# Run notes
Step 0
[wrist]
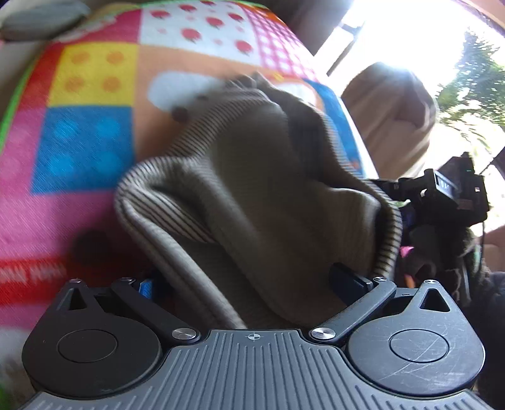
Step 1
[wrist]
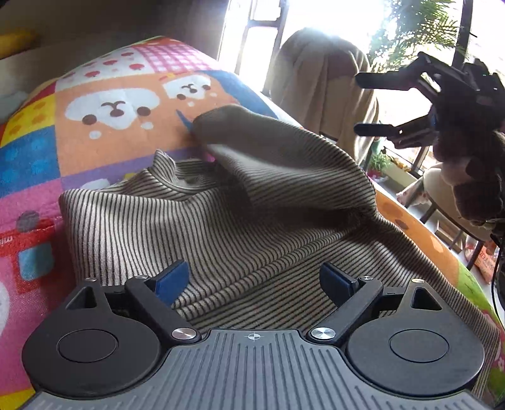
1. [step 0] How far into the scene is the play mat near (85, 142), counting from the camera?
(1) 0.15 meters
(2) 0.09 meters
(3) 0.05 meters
1
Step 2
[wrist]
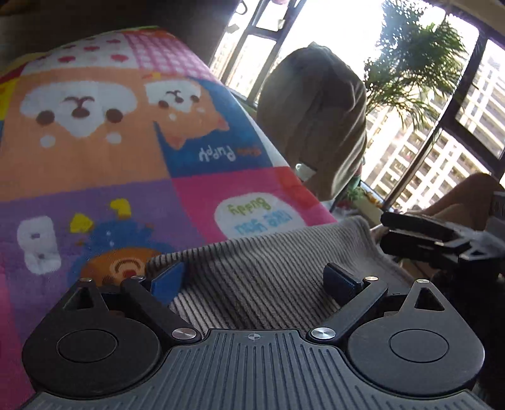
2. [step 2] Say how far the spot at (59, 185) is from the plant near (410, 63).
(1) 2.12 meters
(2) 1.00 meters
1
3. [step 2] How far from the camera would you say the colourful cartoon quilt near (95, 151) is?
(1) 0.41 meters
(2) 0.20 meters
2
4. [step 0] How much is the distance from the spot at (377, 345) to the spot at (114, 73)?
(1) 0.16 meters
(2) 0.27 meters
2
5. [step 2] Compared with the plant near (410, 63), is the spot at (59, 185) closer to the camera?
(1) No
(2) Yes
2
